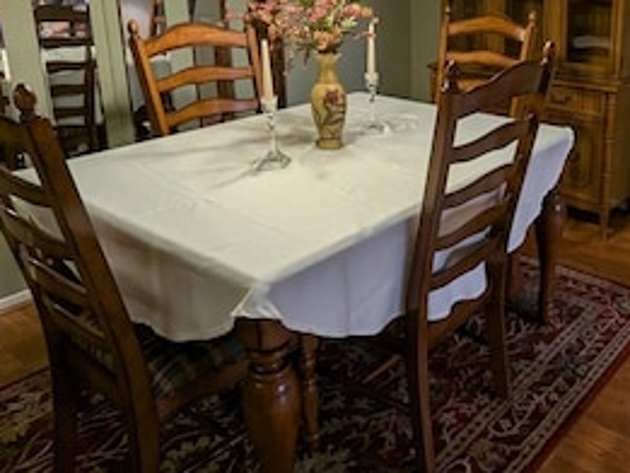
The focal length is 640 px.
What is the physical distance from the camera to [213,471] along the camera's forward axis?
1.88 metres

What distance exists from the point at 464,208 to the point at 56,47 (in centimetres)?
176

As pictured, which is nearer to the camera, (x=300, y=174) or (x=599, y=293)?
(x=300, y=174)

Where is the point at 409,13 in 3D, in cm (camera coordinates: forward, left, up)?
(362, -56, 133)

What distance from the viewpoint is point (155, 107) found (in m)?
2.21

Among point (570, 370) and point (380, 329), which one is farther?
point (570, 370)

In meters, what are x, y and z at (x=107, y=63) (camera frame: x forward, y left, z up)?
(2.66, 0.78, 0.70)

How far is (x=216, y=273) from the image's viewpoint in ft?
4.23

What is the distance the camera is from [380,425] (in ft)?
6.37

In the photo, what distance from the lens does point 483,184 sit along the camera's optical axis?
4.67ft

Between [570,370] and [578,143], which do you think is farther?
[578,143]

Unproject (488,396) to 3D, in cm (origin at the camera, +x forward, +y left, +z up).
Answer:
(198, -54, -47)

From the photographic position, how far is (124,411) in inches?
58.3

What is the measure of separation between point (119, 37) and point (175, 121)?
60 centimetres

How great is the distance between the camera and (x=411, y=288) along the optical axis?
1523 millimetres

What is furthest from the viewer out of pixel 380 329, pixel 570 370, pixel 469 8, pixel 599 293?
pixel 469 8

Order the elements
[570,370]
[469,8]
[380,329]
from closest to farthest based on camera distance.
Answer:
1. [380,329]
2. [570,370]
3. [469,8]

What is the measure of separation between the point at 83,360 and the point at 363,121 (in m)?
1.03

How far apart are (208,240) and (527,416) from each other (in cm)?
110

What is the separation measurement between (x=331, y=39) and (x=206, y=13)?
1.28 meters

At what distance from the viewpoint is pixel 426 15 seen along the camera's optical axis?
11.7 ft

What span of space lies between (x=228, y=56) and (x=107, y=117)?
525 mm

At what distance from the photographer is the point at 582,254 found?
107 inches
